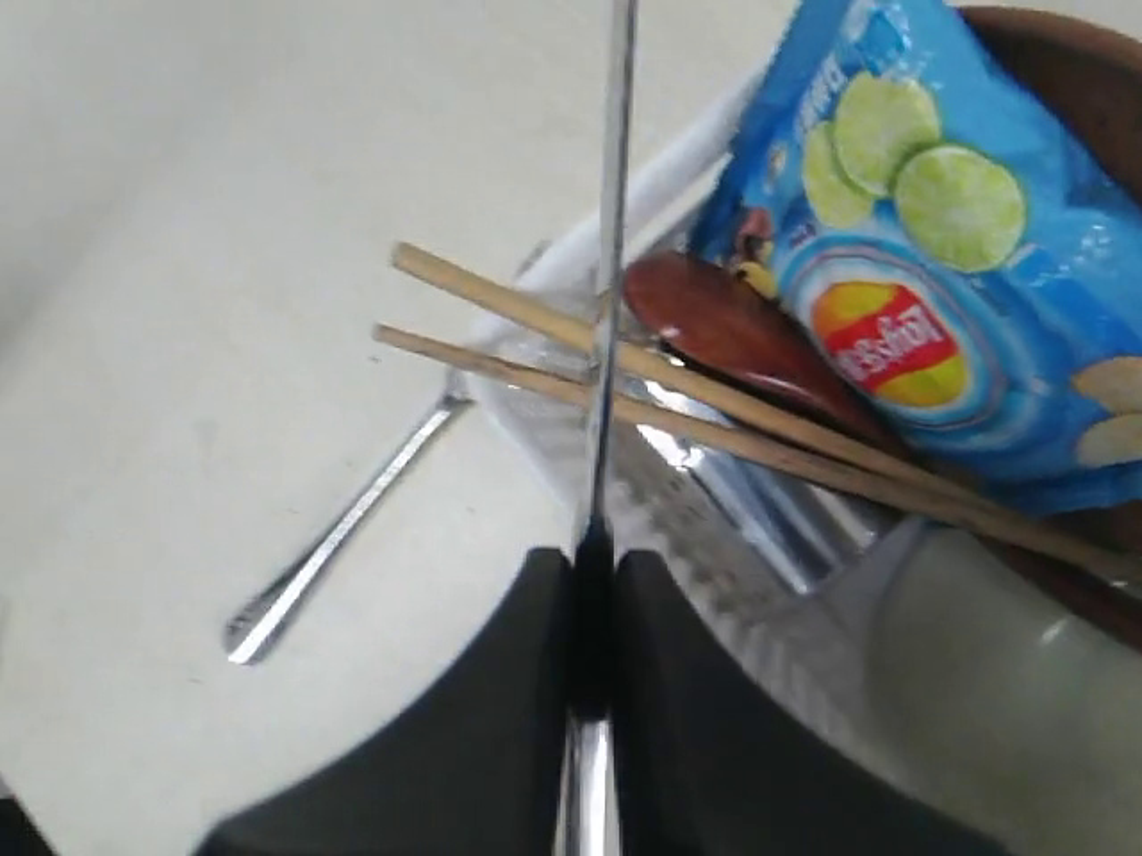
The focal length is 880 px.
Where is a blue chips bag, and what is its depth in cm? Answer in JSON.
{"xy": [921, 214], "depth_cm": 18.5}
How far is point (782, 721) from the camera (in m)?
0.077
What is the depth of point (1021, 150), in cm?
17.1
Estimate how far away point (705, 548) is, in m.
0.247
